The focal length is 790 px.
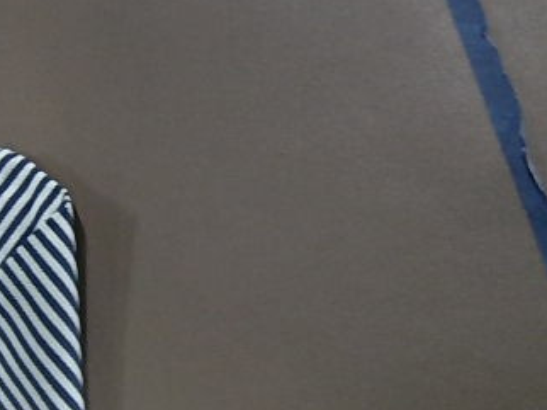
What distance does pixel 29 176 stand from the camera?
0.305 m

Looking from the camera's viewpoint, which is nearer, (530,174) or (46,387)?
(530,174)

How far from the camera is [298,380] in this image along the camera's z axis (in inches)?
10.54

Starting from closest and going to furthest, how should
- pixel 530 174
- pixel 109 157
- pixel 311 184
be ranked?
pixel 530 174 < pixel 311 184 < pixel 109 157

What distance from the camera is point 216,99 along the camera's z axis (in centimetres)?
30.1

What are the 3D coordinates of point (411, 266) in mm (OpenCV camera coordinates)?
(46, 21, 266)

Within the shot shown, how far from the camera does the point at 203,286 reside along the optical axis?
0.936 ft

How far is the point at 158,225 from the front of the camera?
0.972 ft

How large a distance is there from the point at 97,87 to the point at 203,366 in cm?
12.1

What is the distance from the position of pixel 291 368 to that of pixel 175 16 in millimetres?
145

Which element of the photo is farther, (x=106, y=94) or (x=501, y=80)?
(x=106, y=94)

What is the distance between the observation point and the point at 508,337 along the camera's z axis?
9.95 inches

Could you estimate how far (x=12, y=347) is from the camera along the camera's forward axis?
29.4 cm

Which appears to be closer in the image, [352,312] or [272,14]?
[352,312]

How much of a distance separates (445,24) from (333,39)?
39mm

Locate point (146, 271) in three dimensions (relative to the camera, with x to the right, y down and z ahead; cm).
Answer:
(-4.8, 2.5, 29.3)

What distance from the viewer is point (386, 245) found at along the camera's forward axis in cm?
27.0

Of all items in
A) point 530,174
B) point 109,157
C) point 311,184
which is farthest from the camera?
point 109,157

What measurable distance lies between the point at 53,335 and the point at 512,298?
164 millimetres

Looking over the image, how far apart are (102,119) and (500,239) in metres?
0.158

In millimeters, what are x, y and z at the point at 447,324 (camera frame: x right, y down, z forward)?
(57, 39, 259)

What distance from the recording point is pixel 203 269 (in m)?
0.287

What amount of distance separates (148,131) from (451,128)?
0.114 meters
